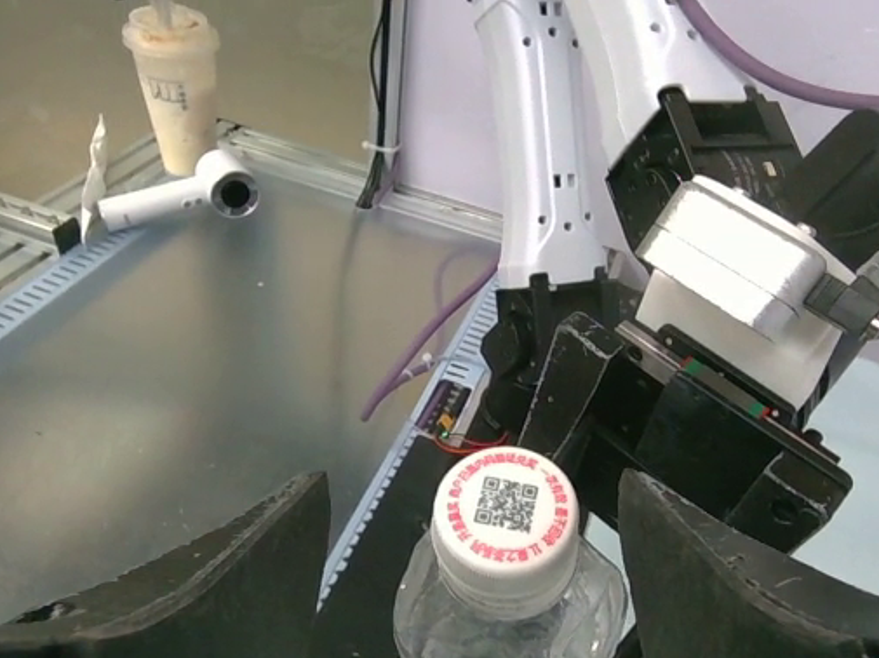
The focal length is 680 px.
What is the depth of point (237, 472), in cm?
49.8
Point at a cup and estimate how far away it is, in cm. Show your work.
Position in the image: (174, 56)
Opposite edges: (145, 97), (217, 74)
Size in pixels = sqrt((217 - 145)**2 + (97 - 74)**2) = 76 px
Real size ~ 7.5 cm
Depth = focal length * real size / size in pixels = 680 * 7.5 / 76 = 67.1 cm
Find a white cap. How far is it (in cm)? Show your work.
Position in the image: (507, 503)
Opposite edges: (505, 448), (505, 618)
Size in pixels = 618 - 448 = 170 px
Real size ~ 3.5 cm
Depth = focal length * real size / size in pixels = 680 * 3.5 / 170 = 14.0 cm
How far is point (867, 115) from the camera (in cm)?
22.3
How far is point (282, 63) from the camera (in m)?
1.065
